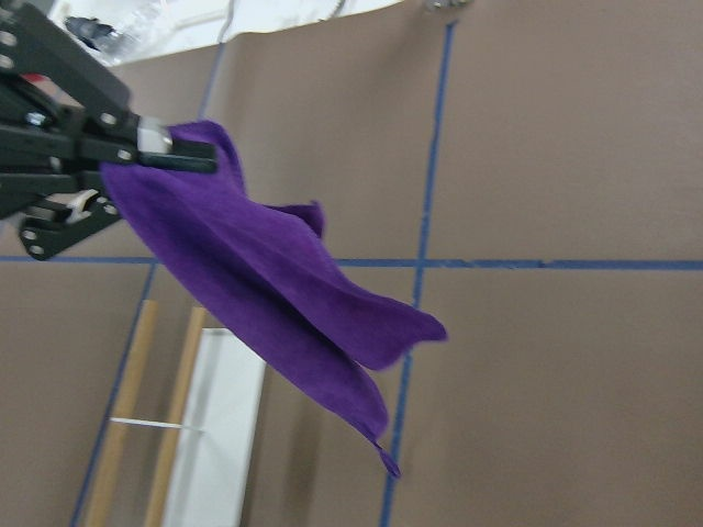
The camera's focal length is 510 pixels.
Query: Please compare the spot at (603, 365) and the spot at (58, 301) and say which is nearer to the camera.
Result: spot at (603, 365)
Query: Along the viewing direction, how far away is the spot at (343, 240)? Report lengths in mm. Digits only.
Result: 625
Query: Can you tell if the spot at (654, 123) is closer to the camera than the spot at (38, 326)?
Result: Yes
